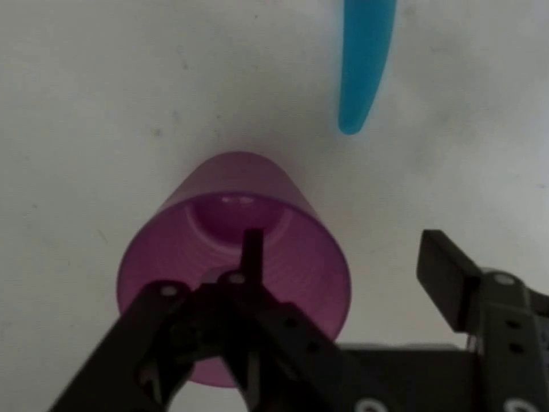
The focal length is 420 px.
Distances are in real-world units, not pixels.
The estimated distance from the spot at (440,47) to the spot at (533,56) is 0.043 metres.
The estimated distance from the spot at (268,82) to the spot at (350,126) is 0.043 metres.
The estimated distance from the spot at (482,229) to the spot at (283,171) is 0.112 metres.
